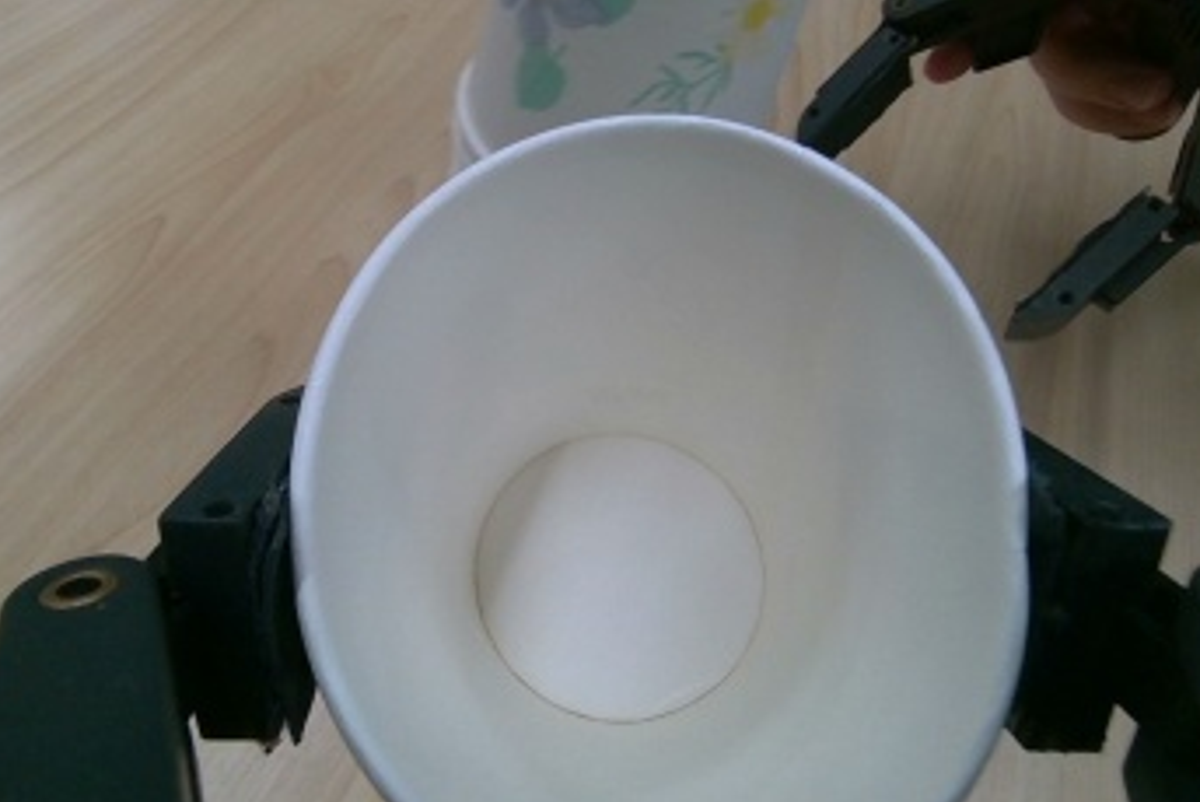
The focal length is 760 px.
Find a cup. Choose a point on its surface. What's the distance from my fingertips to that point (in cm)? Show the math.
Where the fingertips would meet: at (606, 430), depth ≈ 11.2 cm
Cup: at (655, 471), depth ≈ 12.6 cm
Ahead = object depth - fingertip depth = 12.6 - 11.2 = 1.4 cm
Right of the fingertips ≈ 0.9 cm
Down from the fingertips ≈ 0.7 cm
Distance = √(ahead² + right² + down²) = √(1.4² + 0.9² + 0.7²) = 1.8 cm
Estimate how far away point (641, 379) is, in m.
0.11
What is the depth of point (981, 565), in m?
0.07
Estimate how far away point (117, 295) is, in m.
0.25
